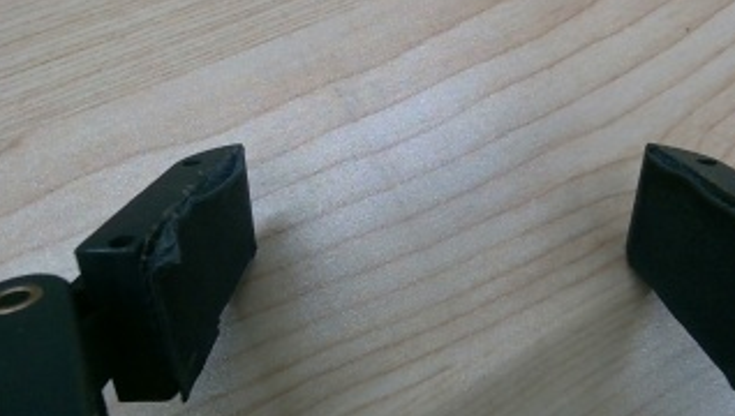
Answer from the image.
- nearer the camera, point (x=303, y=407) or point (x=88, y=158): Point (x=303, y=407).
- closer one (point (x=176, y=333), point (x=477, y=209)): Point (x=176, y=333).
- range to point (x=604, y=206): 10.3 centimeters.
